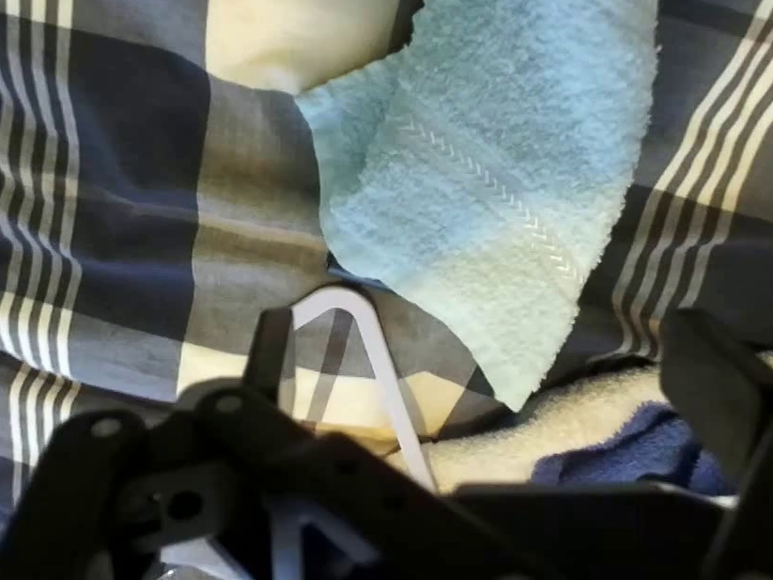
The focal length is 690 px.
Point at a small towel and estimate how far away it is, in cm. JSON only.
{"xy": [508, 148], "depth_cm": 26.8}
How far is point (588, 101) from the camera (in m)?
0.252
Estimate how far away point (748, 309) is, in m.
0.334
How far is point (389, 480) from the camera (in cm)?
8.9
